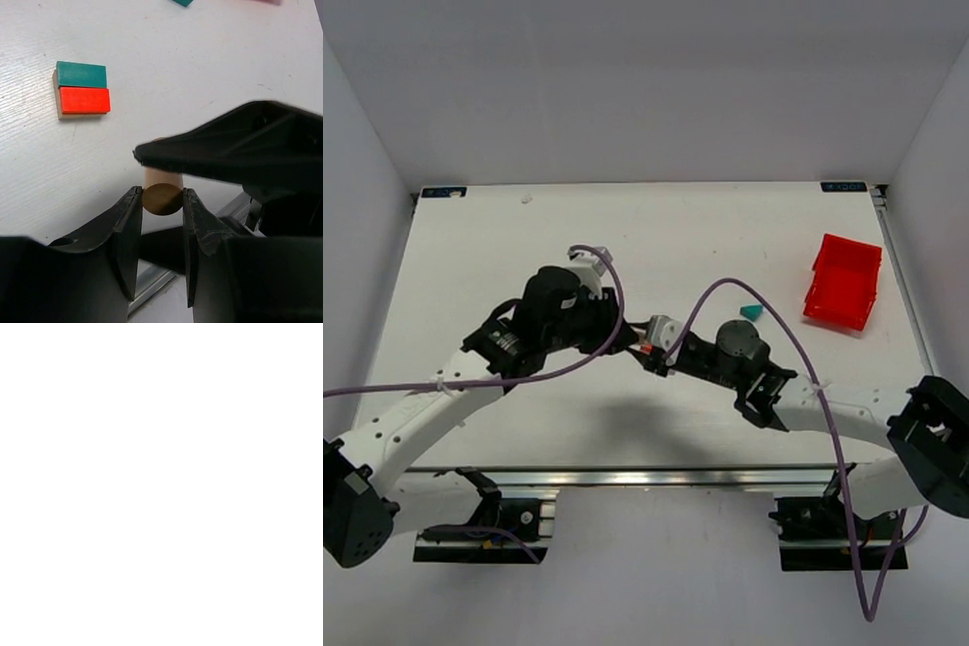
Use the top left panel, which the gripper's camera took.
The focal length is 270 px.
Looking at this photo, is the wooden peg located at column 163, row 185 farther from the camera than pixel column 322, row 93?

no

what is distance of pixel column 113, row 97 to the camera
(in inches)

13.2

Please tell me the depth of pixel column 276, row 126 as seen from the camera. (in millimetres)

125

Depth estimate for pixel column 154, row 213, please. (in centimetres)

14.8

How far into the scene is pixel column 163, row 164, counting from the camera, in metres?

0.115

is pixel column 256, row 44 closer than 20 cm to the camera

no

